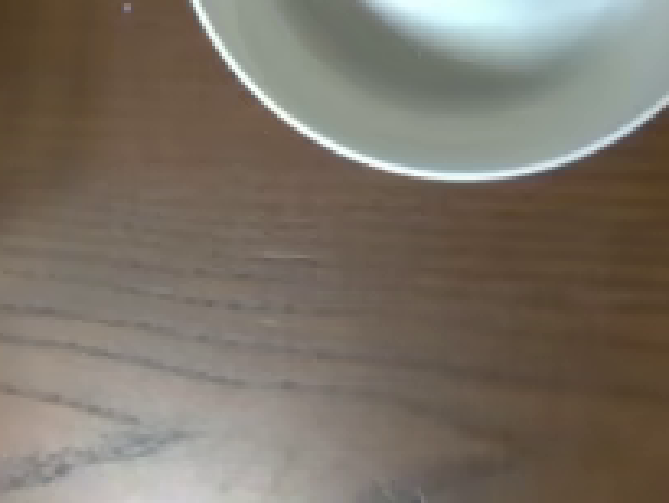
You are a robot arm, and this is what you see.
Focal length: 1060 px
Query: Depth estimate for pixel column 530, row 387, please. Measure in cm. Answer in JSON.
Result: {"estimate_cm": 26.7}
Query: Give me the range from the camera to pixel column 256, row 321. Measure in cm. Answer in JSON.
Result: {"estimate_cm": 27.1}
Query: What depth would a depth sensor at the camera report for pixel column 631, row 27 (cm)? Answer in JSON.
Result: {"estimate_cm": 24.0}
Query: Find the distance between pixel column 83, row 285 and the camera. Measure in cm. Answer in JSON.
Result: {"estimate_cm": 27.3}
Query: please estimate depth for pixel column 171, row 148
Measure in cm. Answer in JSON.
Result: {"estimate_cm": 26.6}
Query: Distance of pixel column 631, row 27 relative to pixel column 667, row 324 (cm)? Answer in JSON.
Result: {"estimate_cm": 7.3}
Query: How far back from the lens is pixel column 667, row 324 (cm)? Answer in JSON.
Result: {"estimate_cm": 26.1}
